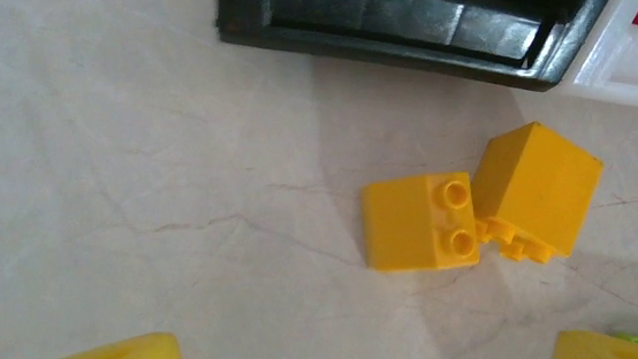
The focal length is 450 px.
To reach the black bin located at column 380, row 17, how far do I go left or right, up or down, forward or back? Use a full sentence. -> Using the gripper's own axes, the move from the fingertips to the black bin located at column 380, row 17 is 5 millimetres to the right, 57 millimetres up and 84 millimetres forward.
